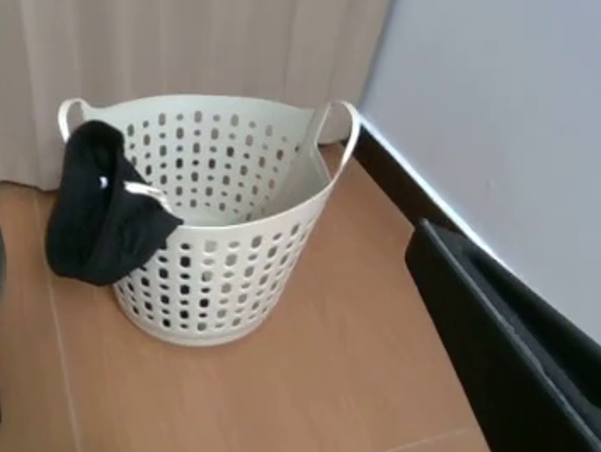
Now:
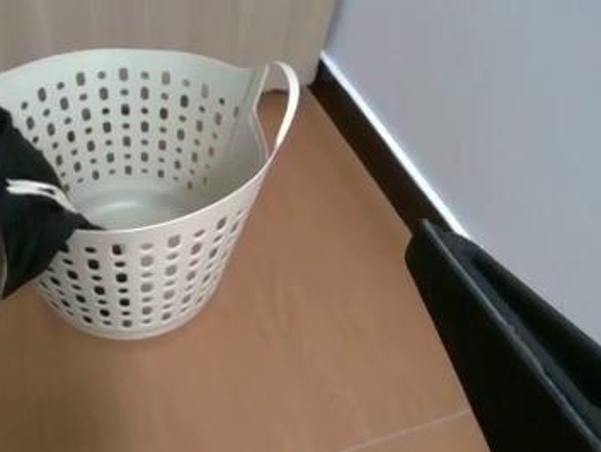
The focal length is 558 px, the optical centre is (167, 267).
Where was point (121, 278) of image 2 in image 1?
[206, 277]
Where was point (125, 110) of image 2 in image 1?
[196, 148]
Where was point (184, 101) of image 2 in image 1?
[249, 140]
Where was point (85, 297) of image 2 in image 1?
[170, 297]
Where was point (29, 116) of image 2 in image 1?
hidden
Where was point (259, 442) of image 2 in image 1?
[323, 439]
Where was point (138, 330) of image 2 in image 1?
[210, 334]
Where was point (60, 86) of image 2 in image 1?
[145, 124]
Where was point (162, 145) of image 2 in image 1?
[226, 180]
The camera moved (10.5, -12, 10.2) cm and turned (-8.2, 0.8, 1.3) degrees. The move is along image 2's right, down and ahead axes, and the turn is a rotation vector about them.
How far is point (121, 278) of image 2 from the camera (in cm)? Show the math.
In image 1: (206, 277)
Lens distortion: small
Corrected for the turn = (206, 277) rotated by (8.2, -0.8, -1.3) degrees = (198, 196)
Parallax in y = 196 - 278 = -82 px
Pixels from centre = 196 - 267 = -71 px
Depth = (focal length × move down - pixels from centre × move ahead) / parallax = (558 × (-12) - (-71) × 10.2) / (-82) = (-6696 - (-724.2)) / (-82) = -5971.8 / (-82) = 72.8 cm
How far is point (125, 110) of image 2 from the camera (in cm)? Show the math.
In image 1: (196, 148)
Lens distortion: small
Corrected for the turn = (196, 148) rotated by (8.2, -0.8, -1.3) degrees = (185, 61)
Parallax in x = 185 - 125 = 60 px
Pixels from centre = 185 - 167 = 18 px
Depth = (focal length × move right - pixels from centre × move ahead) / parallax = (558 × 10.5 - 18 × 10.2) / 60 = (5859 - 183.6) / 60 = 5675.4 / 60 = 94.6 cm
